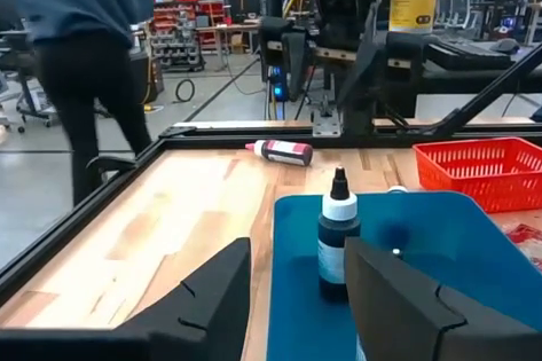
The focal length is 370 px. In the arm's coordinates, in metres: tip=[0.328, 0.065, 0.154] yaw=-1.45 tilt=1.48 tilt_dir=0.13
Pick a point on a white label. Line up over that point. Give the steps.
White label: pixel (330, 256)
Where the gripper would land: below the picture
Offset right in the picture: about 0.032 m
Offset up in the picture: about 0.159 m
Picture right, in the arm's axes = (cos(yaw), sin(yaw)) = (cos(-1.45), sin(-1.45)) = (0.121, -0.993)
Picture up, in the arm's axes = (-sin(yaw), cos(yaw)) = (0.993, 0.121)
Move = offset right * picture right + offset up * picture up = 0.032 * (0.121, -0.993) + 0.159 * (0.993, 0.121) = (0.162, -0.013) m
New position = tip + move = (0.328, 0.065) + (0.162, -0.013) = (0.490, 0.052) m
Length of the move = sqrt(0.162^2 + (-0.013)^2) = 0.163 m
Lined up to begin with (within 0.02 m)? 0.163 >= 0.02, so no
